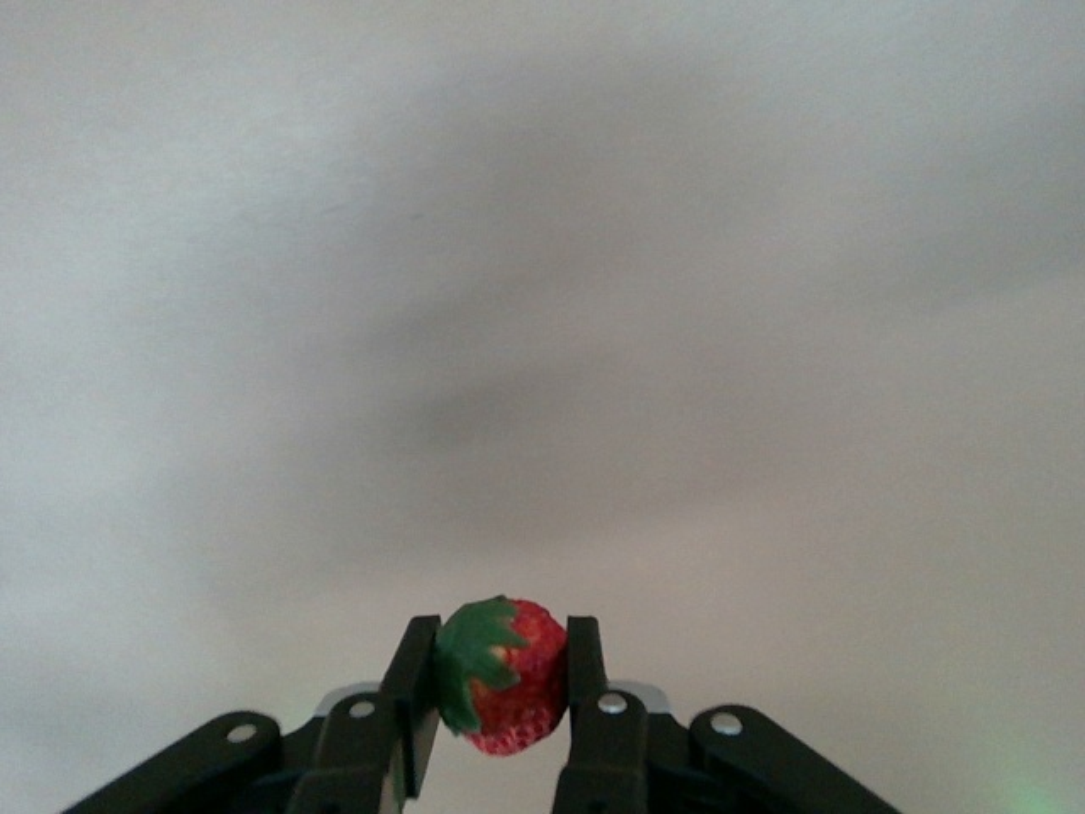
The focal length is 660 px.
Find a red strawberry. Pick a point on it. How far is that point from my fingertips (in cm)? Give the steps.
Where the fingertips would meet: pixel (503, 648), depth: about 16.4 cm
Red strawberry: pixel (499, 660), depth: about 13.1 cm
Forward = object depth - fingertip depth = 13.1 - 16.4 = -3.3 cm
Right of the fingertips: about 0.1 cm
Down from the fingertips: about -0.9 cm
Straight-line distance = sqrt(forward^2 + right^2 + down^2) = sqrt((-3.3)^2 + 0.1^2 + (-0.9)^2) = 3.4 cm
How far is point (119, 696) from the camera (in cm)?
57.7
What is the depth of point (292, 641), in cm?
50.0
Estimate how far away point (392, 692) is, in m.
0.123
